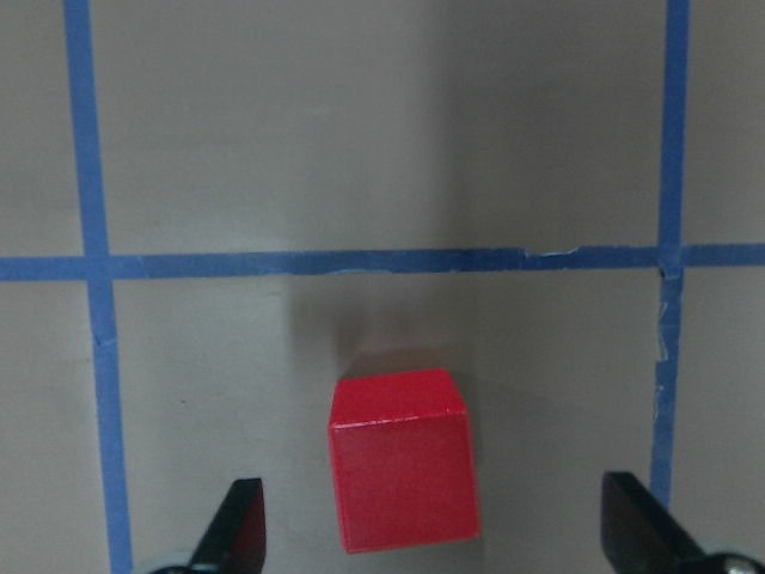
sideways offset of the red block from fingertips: 0.8 cm to the left
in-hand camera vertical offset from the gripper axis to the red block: 0.6 cm up
